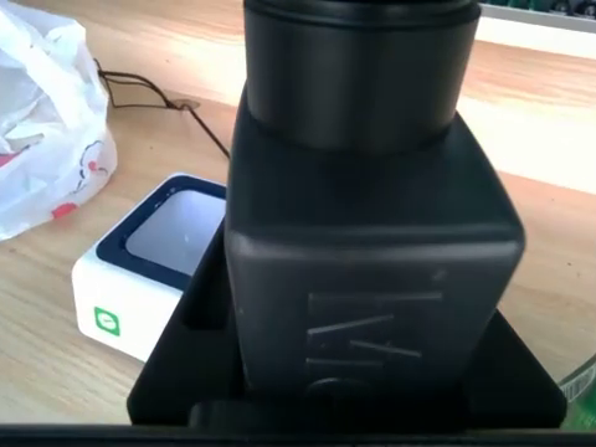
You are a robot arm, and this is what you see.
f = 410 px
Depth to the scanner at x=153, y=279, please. Approx. 21.0 cm.
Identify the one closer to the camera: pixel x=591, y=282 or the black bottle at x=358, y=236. The black bottle at x=358, y=236.
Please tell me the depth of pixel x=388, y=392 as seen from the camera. Approx. 7.0 cm.
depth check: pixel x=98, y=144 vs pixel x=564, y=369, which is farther Pixel x=98, y=144.
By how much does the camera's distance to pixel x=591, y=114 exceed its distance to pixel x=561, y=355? Approx. 14.8 cm.
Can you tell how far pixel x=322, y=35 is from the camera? Approx. 5.1 cm.
